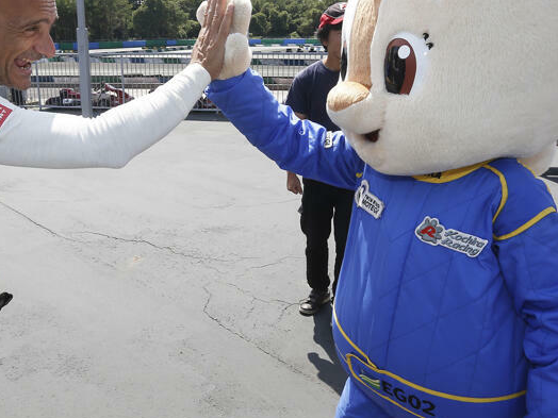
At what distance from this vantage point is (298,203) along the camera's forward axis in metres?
5.90

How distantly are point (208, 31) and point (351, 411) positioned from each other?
128cm

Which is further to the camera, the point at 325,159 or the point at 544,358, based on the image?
the point at 325,159

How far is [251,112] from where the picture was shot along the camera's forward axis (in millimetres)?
1884

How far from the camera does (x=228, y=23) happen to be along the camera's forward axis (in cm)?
170

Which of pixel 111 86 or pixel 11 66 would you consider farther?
pixel 111 86

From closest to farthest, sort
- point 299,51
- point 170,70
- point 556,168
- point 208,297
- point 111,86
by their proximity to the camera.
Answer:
point 208,297, point 556,168, point 111,86, point 170,70, point 299,51

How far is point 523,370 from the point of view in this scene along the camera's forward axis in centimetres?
152

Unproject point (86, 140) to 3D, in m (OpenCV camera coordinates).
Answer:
(-0.47, -0.17, 1.34)

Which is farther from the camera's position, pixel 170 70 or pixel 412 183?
pixel 170 70

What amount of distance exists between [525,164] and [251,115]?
0.84m

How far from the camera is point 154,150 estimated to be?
8.12 meters

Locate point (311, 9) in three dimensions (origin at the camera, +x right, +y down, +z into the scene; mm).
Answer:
(3271, -20506, 57278)

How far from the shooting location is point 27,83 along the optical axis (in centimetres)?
157

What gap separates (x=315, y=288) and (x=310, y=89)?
1.30 meters

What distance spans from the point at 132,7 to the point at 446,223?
6220 cm

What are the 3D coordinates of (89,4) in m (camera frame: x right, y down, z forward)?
(-15.39, -16.63, 44.45)

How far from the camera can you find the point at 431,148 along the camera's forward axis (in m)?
1.41

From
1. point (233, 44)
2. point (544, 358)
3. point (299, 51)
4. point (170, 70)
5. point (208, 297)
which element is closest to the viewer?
point (544, 358)

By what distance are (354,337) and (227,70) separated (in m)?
0.91

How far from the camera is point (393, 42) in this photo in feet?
4.67

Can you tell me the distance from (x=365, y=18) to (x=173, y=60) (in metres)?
16.3

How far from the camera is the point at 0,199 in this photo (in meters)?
5.94
